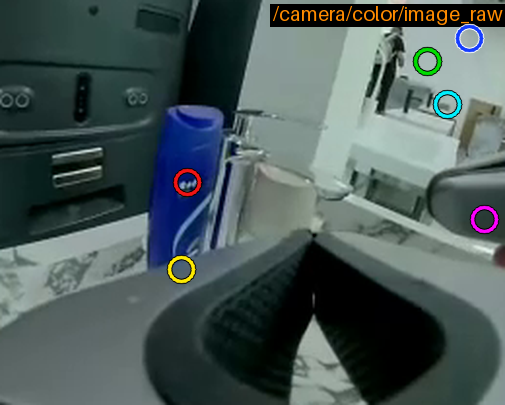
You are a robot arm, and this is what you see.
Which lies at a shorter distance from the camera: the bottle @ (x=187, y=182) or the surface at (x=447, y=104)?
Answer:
the bottle @ (x=187, y=182)
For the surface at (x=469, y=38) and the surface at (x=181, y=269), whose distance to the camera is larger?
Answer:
the surface at (x=469, y=38)
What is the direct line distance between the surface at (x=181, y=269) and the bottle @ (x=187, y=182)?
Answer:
0.5 feet
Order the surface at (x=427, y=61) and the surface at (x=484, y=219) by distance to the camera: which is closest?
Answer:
the surface at (x=484, y=219)
